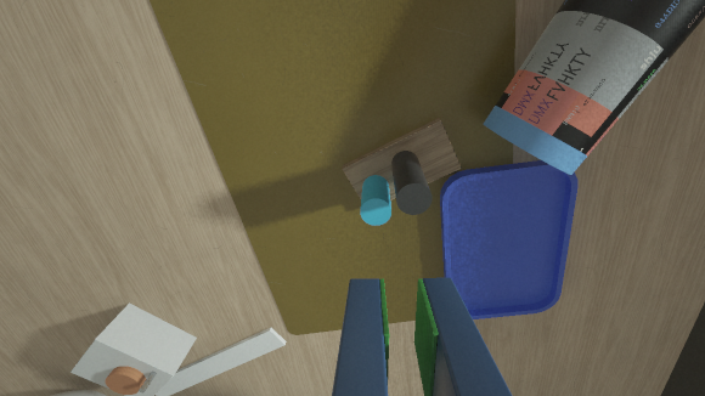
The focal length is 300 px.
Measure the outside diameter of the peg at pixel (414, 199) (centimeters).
Approx. 2.3 cm
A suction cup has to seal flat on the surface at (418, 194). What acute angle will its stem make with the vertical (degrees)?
Approx. 0°
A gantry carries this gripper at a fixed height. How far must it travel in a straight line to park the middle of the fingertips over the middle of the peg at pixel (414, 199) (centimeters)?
Approx. 2.5 cm
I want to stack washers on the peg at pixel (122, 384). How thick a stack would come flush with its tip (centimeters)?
Approx. 0.8 cm
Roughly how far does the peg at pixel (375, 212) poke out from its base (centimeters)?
Approx. 4.2 cm
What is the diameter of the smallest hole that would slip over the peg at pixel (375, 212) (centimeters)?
Approx. 2.3 cm
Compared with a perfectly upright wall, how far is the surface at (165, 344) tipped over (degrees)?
Approx. 0°
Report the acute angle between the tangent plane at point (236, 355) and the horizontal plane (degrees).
Approx. 0°
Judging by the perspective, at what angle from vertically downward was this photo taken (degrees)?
Approx. 28°
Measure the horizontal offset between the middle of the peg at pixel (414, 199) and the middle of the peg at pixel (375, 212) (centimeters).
Approx. 3.2 cm
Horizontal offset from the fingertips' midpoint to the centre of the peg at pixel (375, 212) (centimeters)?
Approx. 4.0 cm
